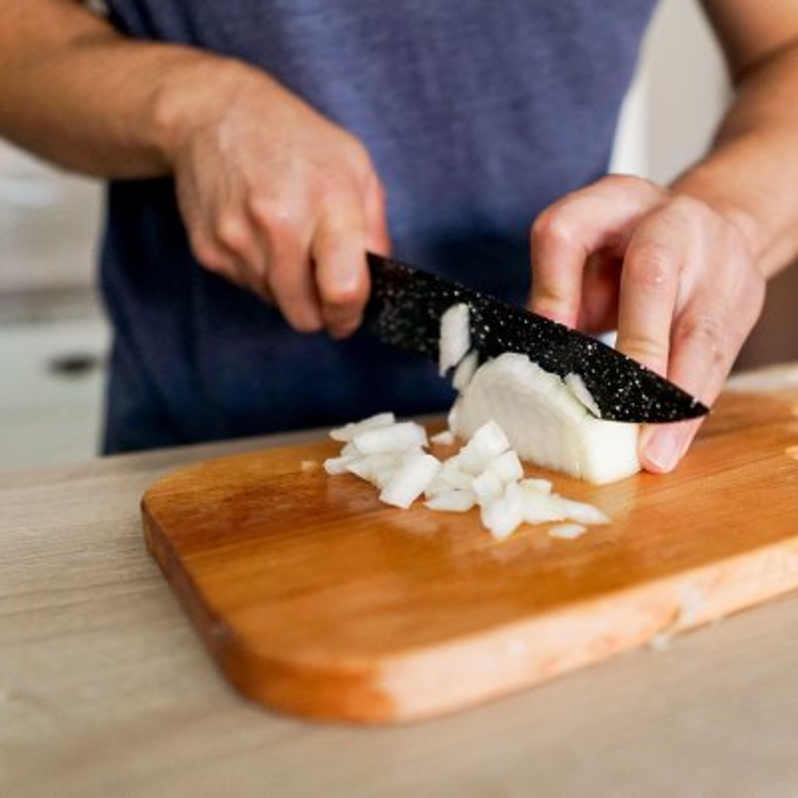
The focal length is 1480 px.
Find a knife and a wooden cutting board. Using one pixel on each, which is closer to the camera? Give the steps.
Knife: at (519, 334), depth ≈ 72.5 cm
Wooden cutting board: at (533, 589), depth ≈ 57.2 cm
Depths: 57.2 < 72.5
Closer: wooden cutting board
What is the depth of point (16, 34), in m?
0.879
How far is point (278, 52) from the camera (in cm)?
89.5
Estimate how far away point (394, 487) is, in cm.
66.0
